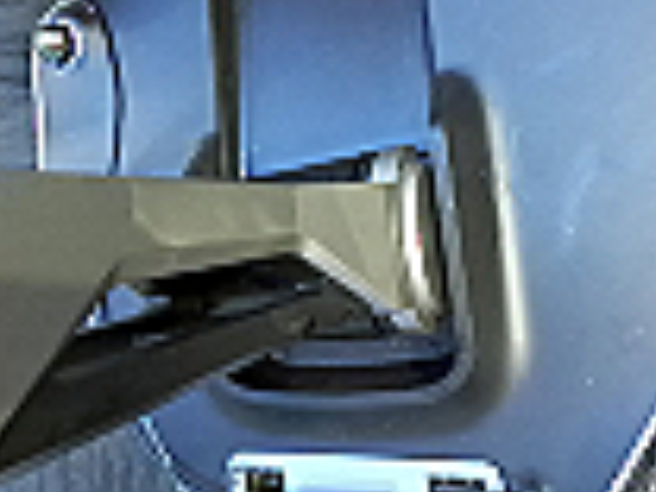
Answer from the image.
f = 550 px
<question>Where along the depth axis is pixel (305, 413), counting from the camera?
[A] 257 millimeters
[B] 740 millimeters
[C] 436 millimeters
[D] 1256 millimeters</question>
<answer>C</answer>
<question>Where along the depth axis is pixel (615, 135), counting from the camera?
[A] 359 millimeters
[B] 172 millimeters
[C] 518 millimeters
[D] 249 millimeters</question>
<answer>A</answer>
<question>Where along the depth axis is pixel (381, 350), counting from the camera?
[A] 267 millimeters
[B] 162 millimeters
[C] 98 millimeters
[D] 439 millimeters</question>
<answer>D</answer>
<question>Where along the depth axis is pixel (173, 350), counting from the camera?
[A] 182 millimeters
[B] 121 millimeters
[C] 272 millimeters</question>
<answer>A</answer>
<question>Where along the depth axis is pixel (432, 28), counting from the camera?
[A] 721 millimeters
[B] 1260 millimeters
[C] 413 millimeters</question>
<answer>C</answer>
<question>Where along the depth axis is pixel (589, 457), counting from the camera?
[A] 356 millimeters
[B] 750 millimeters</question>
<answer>A</answer>
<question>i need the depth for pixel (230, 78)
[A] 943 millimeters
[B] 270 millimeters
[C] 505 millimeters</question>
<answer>C</answer>
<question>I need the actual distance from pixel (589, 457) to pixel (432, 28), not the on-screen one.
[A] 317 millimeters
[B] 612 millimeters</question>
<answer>A</answer>
